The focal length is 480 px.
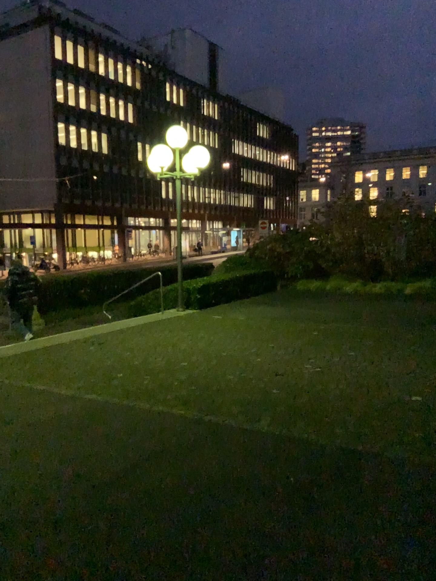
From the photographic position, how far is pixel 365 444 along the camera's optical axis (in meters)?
3.74

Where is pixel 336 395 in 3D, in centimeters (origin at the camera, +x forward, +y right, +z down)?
(486, 119, 111)

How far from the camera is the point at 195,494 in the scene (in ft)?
10.1

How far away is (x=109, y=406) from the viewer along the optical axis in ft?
15.6

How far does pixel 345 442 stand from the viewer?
379 cm

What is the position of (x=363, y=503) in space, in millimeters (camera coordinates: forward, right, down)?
(2912, 879, 1321)

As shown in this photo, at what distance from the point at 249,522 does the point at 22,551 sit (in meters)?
1.23

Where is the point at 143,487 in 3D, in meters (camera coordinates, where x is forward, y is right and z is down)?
(3.19, -0.49, 1.34)

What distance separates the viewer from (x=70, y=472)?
11.3ft

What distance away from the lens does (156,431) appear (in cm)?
412

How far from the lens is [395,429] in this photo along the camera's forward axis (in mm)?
4027

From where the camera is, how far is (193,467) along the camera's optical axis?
3.45 meters

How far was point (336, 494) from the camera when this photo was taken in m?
3.03

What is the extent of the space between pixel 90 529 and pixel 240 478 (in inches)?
40.3
